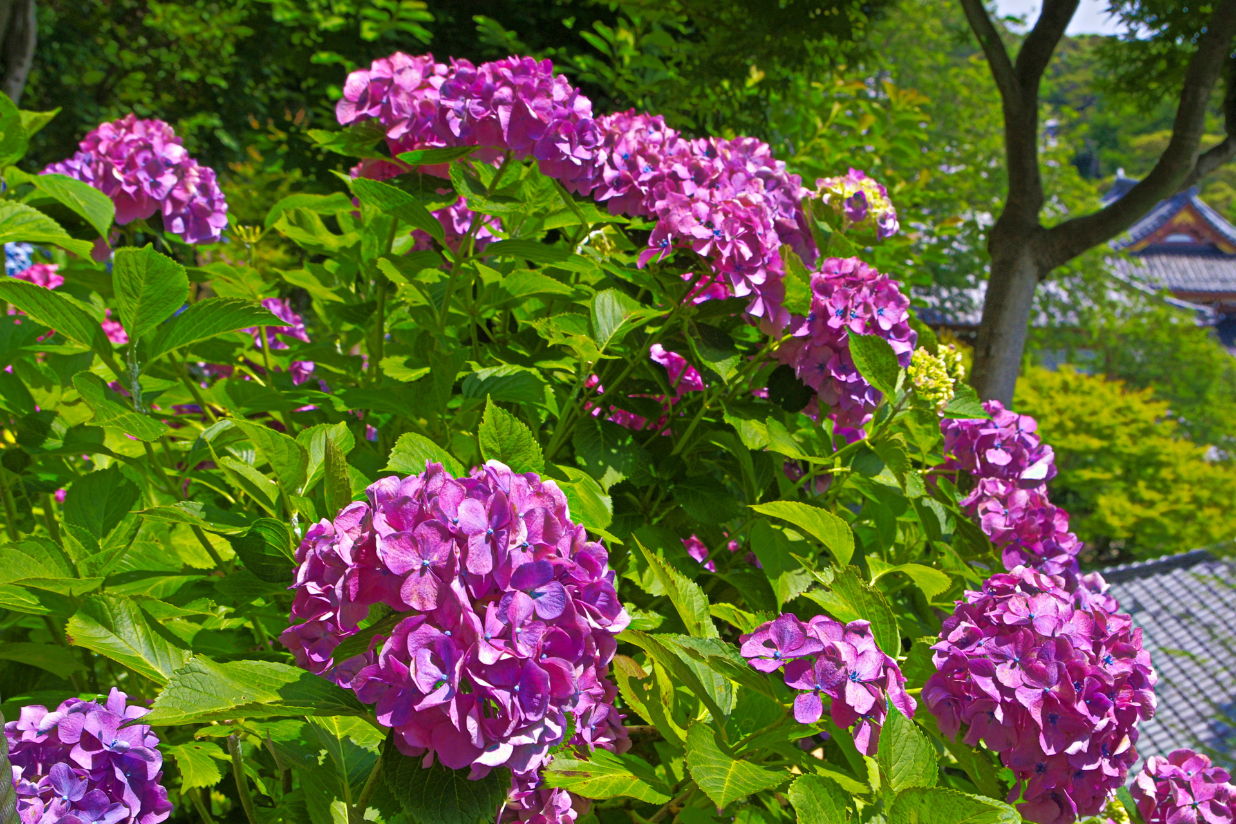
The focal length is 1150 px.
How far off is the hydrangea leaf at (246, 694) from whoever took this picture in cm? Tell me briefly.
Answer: I'd estimate 57.2 cm.
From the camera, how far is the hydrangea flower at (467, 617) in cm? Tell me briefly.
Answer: Around 55.8 cm.
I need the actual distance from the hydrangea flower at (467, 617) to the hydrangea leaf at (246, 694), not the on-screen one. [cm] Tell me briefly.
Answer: Close to 12.0 cm.
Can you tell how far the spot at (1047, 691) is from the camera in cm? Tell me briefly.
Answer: Maybe 70.5 cm.
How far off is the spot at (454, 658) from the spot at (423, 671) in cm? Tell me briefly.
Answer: That's roughly 1.6 cm.
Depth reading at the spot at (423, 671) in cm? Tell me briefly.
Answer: That's 55.3 cm.
